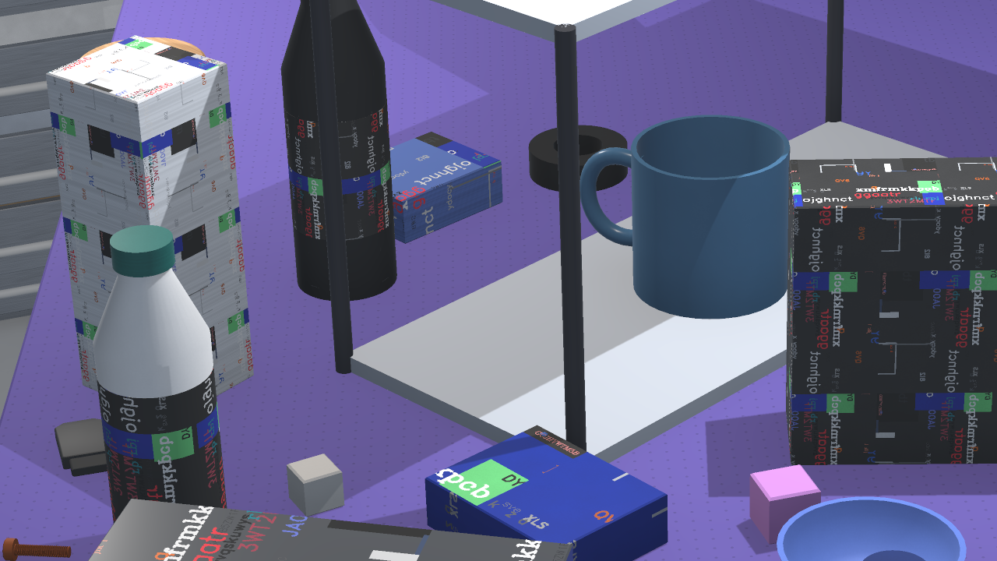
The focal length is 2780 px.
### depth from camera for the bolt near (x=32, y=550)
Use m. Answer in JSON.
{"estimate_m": 1.4}

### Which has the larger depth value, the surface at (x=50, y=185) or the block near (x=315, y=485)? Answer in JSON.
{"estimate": "surface at (x=50, y=185)"}

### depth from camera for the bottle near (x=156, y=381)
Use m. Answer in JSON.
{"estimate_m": 1.3}

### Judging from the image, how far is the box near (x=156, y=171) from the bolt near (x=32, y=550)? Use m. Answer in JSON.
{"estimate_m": 0.2}

